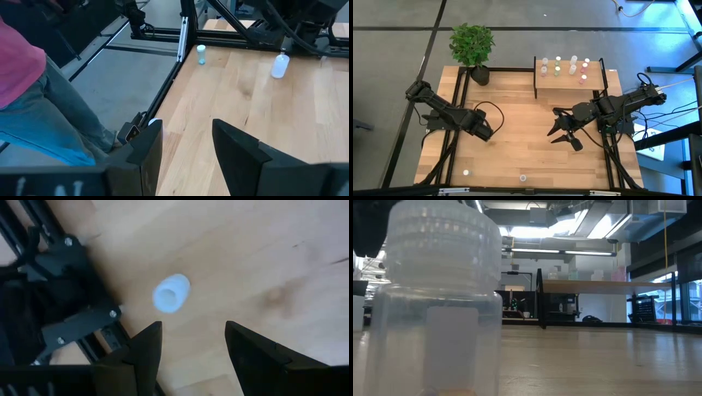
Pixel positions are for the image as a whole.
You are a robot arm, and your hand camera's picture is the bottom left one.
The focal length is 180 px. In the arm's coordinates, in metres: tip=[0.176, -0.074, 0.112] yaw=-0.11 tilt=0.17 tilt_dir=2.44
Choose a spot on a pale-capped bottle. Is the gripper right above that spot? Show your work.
Pale-capped bottle: at (171, 293)
Going straight down, the gripper lands at: (198, 290)
Offset right in the image ≈ -0.025 m
Offset up in the image ≈ 0.007 m
Image right, in the arm's axes = (cos(yaw), sin(yaw)) = (cos(-0.11), sin(-0.11)) = (0.994, -0.110)
Image up, in the arm's axes = (-sin(yaw), cos(yaw)) = (0.110, 0.994)
Move = offset right × image right + offset up × image up = -0.025 × (0.994, -0.110) + 0.007 × (0.110, 0.994) = (-0.024, 0.010) m
Target = tip + move = (0.176, -0.074) + (-0.024, 0.010) = (0.152, -0.064) m
Distance to move = √((-0.024)² + 0.010²) = 0.026 m
Lined up (within 0.02 m)? 0.026 ≥ 0.02, so no
